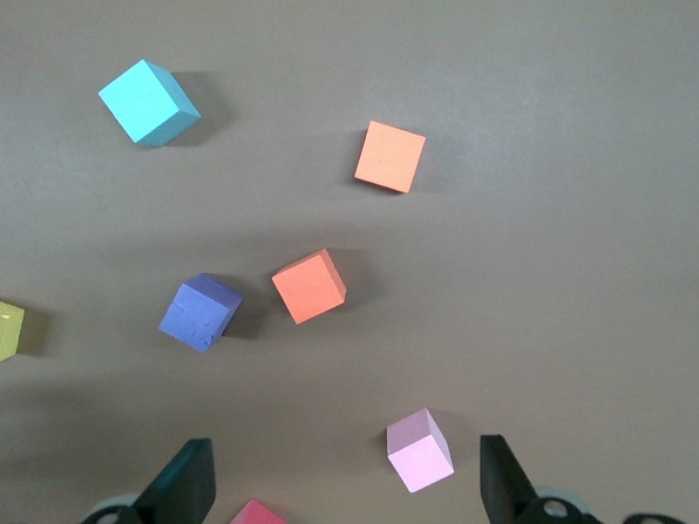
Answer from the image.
A pointer held at the orange block at (392, 149) should indicate the purple block at (204, 305). Which way in the image does it aim horizontally, right or left?
Left
After a left-right flip of the image, is the purple block at (204, 305) to the left or right of the pink block at (415, 442)?
Right
If this photo were turned upside down, which would then appear lower in it: the purple block at (204, 305) or the pink block at (415, 442)?
The purple block
With a dark bar growing down from the image's top, would the orange block at (392, 149) stay uncovered longer than the purple block at (204, 305)?
No
